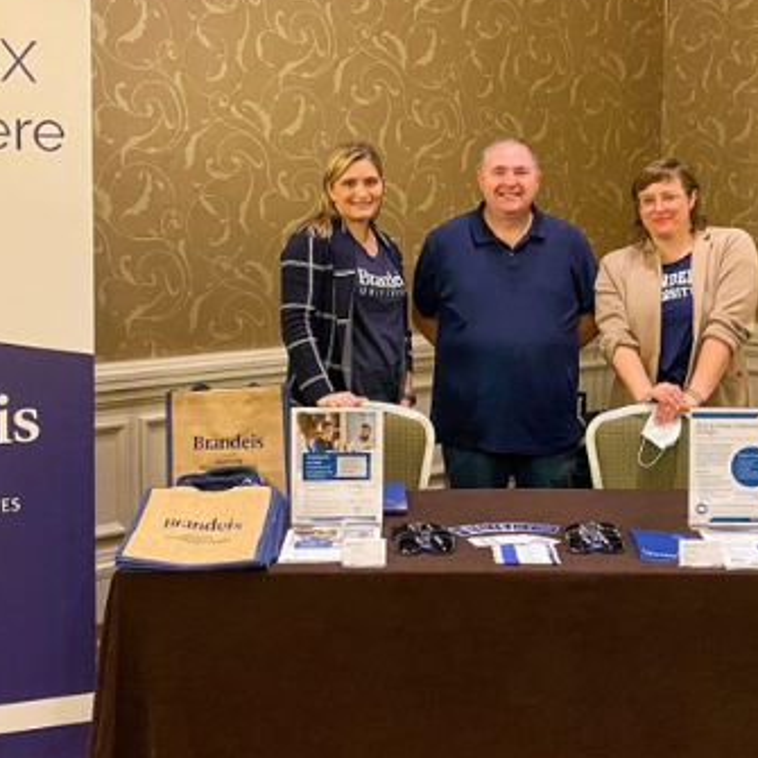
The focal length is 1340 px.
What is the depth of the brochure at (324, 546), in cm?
250.0
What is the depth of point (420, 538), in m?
2.490
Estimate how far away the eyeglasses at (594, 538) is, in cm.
252.3
